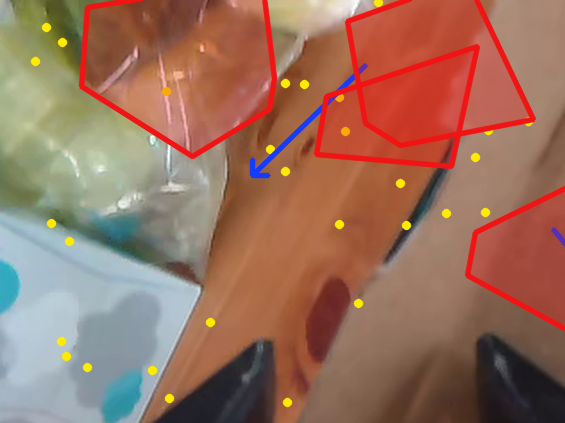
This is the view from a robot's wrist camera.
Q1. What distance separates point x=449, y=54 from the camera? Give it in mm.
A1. Maybe 367 mm.

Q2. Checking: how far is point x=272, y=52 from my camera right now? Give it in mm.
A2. Estimated at 439 mm.

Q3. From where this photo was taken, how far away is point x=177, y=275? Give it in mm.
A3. Around 452 mm.

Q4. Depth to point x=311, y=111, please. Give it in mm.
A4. Maybe 440 mm.

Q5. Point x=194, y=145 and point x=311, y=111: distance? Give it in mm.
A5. It's about 66 mm.

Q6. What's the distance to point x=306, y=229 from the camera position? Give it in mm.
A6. Its depth is about 404 mm.

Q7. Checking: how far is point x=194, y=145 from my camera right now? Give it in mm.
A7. About 437 mm.

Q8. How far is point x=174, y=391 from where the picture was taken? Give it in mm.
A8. Its depth is about 442 mm.

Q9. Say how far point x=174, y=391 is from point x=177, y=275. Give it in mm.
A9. They're about 62 mm apart.

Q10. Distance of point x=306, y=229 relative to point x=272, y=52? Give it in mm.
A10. About 103 mm, straight-line.

